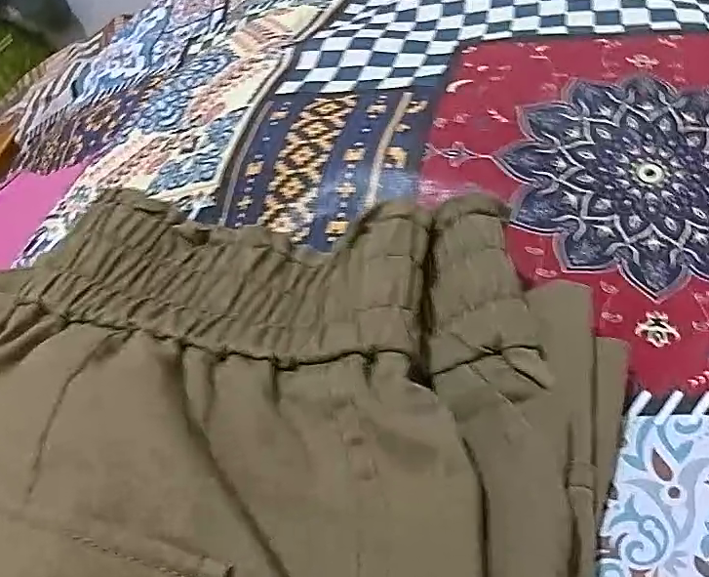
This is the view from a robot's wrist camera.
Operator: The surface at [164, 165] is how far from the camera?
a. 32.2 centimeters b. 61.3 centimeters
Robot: a
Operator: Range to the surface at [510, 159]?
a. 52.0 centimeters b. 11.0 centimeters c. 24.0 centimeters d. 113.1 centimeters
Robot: c
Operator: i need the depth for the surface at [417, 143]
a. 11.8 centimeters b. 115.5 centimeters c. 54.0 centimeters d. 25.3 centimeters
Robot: d
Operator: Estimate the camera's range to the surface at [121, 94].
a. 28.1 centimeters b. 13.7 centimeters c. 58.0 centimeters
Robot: c
